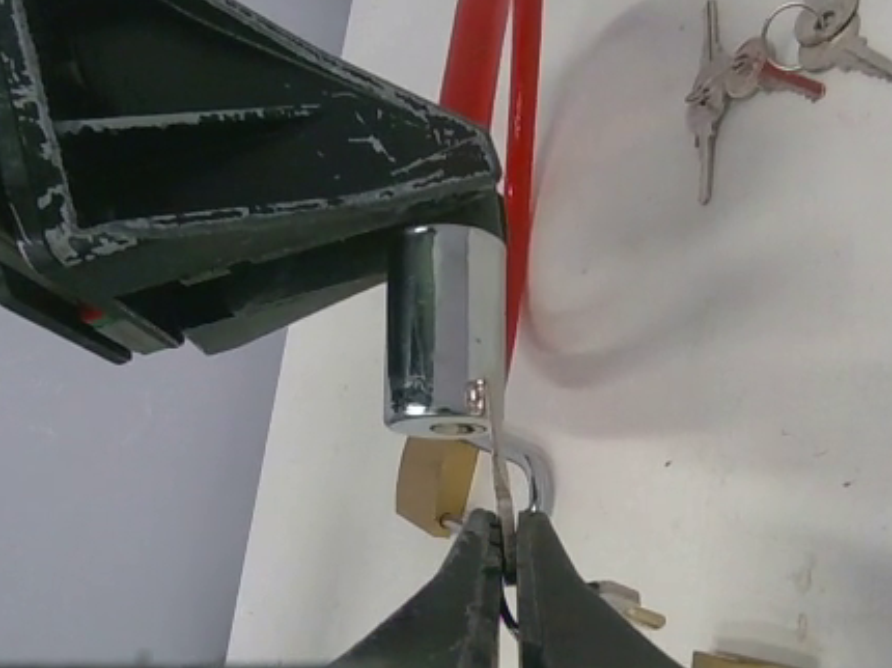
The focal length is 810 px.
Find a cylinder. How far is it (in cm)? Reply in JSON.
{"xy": [449, 266], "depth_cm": 16.4}
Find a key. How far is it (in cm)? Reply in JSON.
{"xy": [845, 52], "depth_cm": 23.5}
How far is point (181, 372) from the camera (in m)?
0.722
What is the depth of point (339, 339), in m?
0.575
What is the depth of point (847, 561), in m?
0.208
